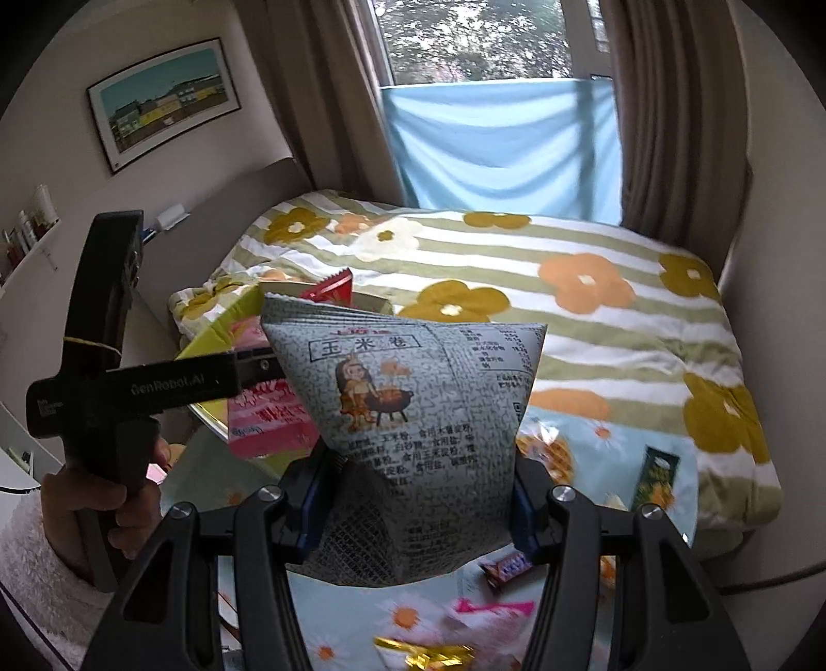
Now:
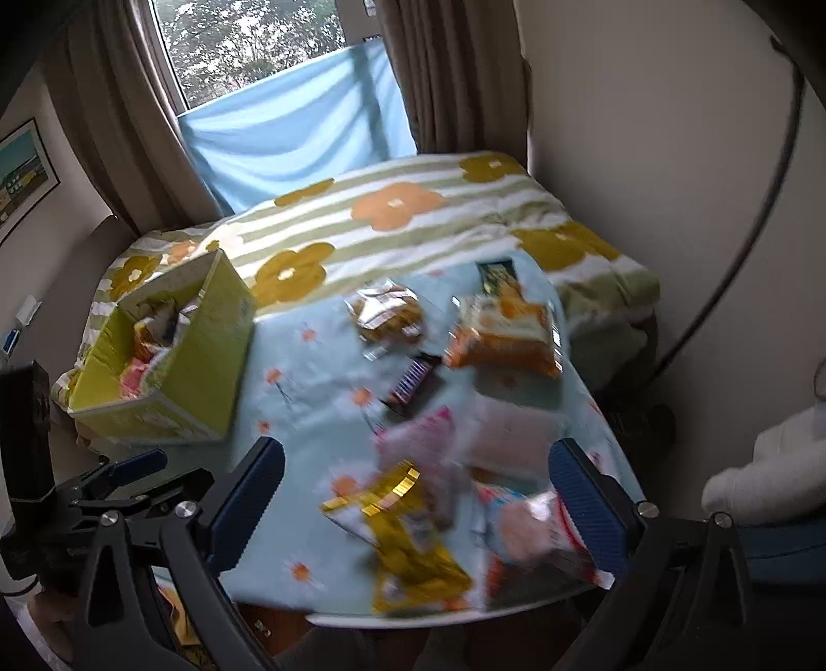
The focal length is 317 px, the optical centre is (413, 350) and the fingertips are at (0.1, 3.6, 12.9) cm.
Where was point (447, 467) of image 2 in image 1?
[499, 655]
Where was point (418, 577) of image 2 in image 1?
out of view
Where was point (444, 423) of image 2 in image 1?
[522, 619]
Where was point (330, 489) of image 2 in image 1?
[392, 611]
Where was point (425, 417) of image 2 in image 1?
[510, 605]
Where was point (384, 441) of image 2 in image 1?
[461, 621]
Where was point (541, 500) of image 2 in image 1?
out of view
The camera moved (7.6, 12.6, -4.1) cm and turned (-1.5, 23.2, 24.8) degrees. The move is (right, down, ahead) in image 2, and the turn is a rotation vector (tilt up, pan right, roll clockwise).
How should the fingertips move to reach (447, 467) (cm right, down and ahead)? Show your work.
In image 1: (499, 655)
Lens distortion: too large to triangulate
Estimated depth: about 26.1 cm
Right of the camera: about 3.0 cm
Down from the camera: about 10.1 cm
Offset = (right, down, depth) - fingertips = (3.0, 10.1, 26.1) - (0.1, 3.6, 12.9) = (2.9, 6.5, 13.2) cm
Between the fingers? no
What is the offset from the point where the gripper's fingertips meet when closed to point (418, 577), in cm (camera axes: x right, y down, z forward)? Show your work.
In image 1: out of view, so can't triangulate
Estimated depth: about 19.7 cm
Right of the camera: about 0.4 cm
Down from the camera: about 17.3 cm
Offset = (right, down, depth) - fingertips = (0.4, 17.3, 19.7) - (0.1, 3.6, 12.9) = (0.3, 13.7, 6.8) cm
Between the fingers? no
